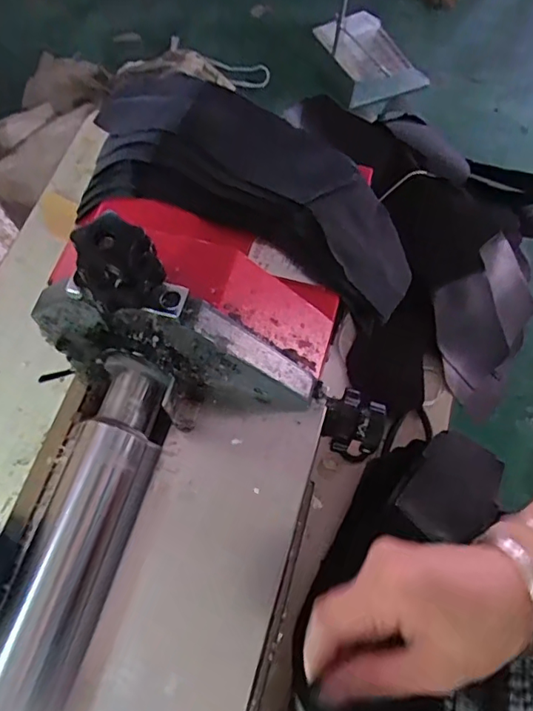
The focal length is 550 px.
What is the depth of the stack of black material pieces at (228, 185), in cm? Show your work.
Edges: (101, 151), (410, 270)
Actual size ≈ 26.7 cm
Apparent size = √((410 - 101)² + (270 - 151)²) = 331 px
Distance from the camera = focal length · actual size / apparent size = 550 · 26.7 / 331 = 44.4 cm
